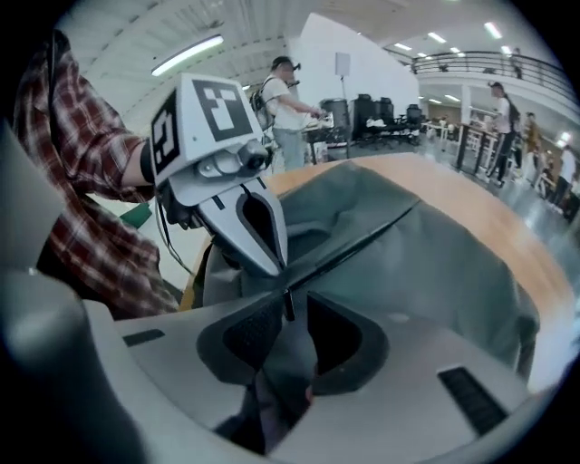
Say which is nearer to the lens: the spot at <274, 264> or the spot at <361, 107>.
I'd say the spot at <274, 264>.
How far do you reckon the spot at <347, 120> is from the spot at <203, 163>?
Around 348.1 centimetres, point to point.
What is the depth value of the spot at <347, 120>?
242.8 centimetres, roughly.
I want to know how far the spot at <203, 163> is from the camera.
10.7 centimetres, roughly.
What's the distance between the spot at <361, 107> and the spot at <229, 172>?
It's about 377.4 centimetres.
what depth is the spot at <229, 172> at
Close to 11.9 centimetres.
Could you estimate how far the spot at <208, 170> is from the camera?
Its depth is about 11.0 centimetres.
